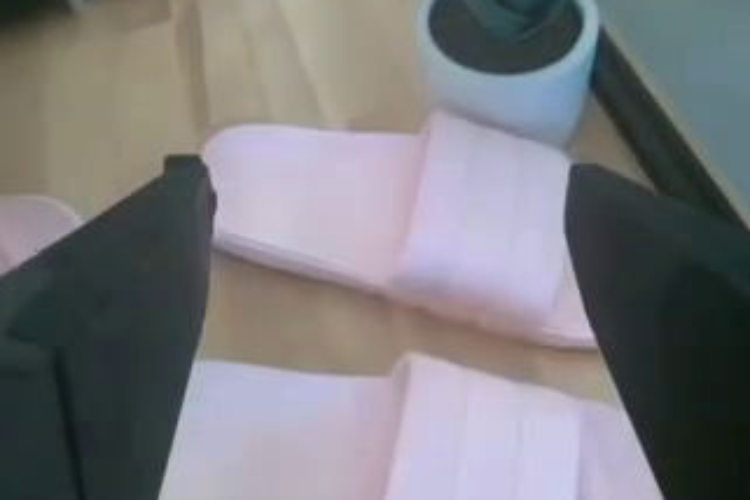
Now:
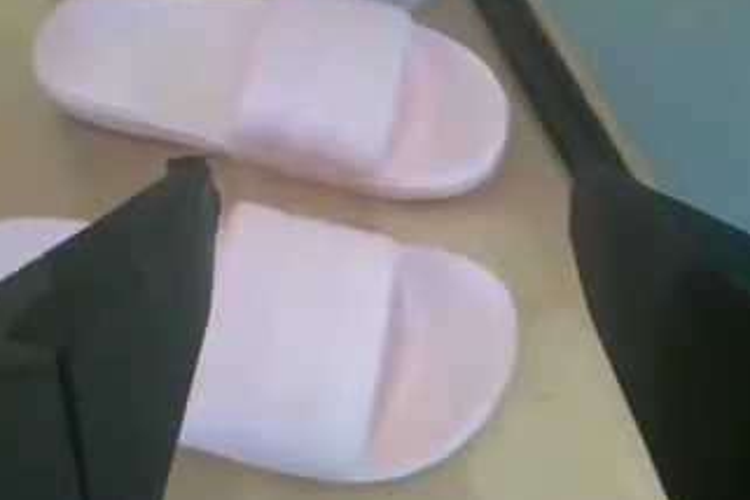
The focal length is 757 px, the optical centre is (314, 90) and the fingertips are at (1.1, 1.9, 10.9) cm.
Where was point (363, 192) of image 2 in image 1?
[531, 341]
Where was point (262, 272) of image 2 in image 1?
[445, 432]
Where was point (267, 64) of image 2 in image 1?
[426, 206]
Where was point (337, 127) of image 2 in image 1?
[503, 272]
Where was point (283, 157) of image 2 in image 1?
[448, 303]
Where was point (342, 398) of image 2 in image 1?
out of view
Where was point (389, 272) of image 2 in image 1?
[575, 429]
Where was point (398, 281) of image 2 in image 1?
[582, 439]
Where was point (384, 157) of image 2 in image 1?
[552, 304]
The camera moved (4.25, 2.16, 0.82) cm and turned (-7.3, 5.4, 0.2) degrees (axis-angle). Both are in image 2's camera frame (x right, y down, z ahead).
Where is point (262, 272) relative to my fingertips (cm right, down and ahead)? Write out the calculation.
Same point in image 1: (445, 432)
Lens distortion: small
Corrected for the turn = (445, 432) rotated by (7.3, -5.4, -0.2) degrees = (369, 318)
Disparity in x = 369 - 262 = 107 px
Pixels from centre = 369 - 314 = 55 px
Depth = (focal length * move right - pixels from centre * move ahead) / disparity = (757 * 4.25 - 55 * 0.82) / 107 = (3217.25 - 45.1) / 107 = 3172.15 / 107 = 29.6 cm
Right of the camera = (x - centre x) * depth / focal length = (262 - 314) * 29.6 / 757 = -2.0 cm
Down from the camera = (y - centre y) * depth / focal length = (272 - 90) * 29.6 / 757 = 7.1 cm
From the fingertips = (right, down, depth) - fingertips = (-2.0, 7.1, 29.6) - (1.1, 1.9, 10.9) = (-3.1, 5.2, 18.7) cm
Between the fingers? no
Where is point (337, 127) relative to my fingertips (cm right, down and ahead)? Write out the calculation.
Same point in image 1: (503, 272)
Lens distortion: small
Corrected for the turn = (503, 272) rotated by (7.3, -5.4, -0.2) degrees = (426, 170)
Disparity in x = 426 - 337 = 89 px
Pixels from centre = 426 - 314 = 112 px
Depth = (focal length * move right - pixels from centre * move ahead) / disparity = (757 * 4.25 - 112 * 0.82) / 89 = (3217.25 - 91.84) / 89 = 3125.41 / 89 = 35.1 cm
Right of the camera = (x - centre x) * depth / focal length = (337 - 314) * 35.1 / 757 = 1.1 cm
Down from the camera = (y - centre y) * depth / focal length = (127 - 90) * 35.1 / 757 = 1.7 cm
From the fingertips = (right, down, depth) - fingertips = (1.1, 1.7, 35.1) - (1.1, 1.9, 10.9) = (0.0, -0.2, 24.2) cm
Between the fingers? no
